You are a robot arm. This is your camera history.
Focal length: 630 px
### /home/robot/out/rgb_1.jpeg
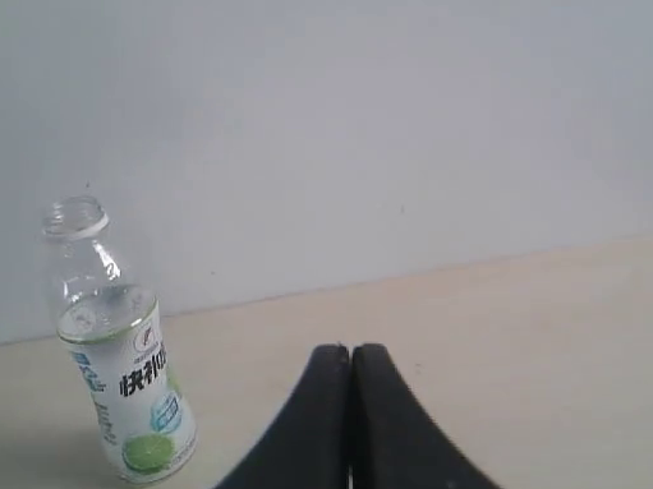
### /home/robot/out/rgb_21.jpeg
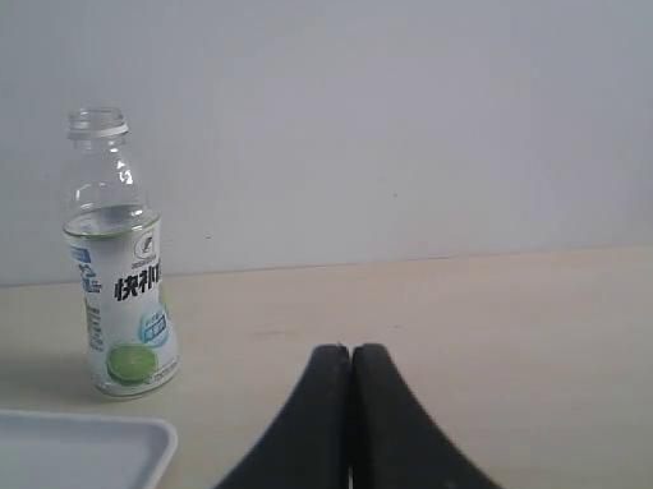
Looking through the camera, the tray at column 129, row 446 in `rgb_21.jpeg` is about 18.6 inches away.
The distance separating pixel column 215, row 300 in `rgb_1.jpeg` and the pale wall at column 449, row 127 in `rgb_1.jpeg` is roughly 12.4 inches.
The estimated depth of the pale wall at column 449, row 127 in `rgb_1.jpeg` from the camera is 23.9 inches.
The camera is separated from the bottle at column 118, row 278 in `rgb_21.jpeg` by 19.0 inches.
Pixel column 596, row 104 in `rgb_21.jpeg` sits 25.9 inches from the camera.
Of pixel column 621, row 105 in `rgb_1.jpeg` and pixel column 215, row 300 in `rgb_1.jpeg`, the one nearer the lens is pixel column 621, row 105 in `rgb_1.jpeg`.
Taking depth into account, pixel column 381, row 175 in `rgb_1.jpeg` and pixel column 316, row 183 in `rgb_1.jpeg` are 2.6 inches apart.
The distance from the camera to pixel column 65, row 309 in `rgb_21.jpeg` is 26.6 inches.
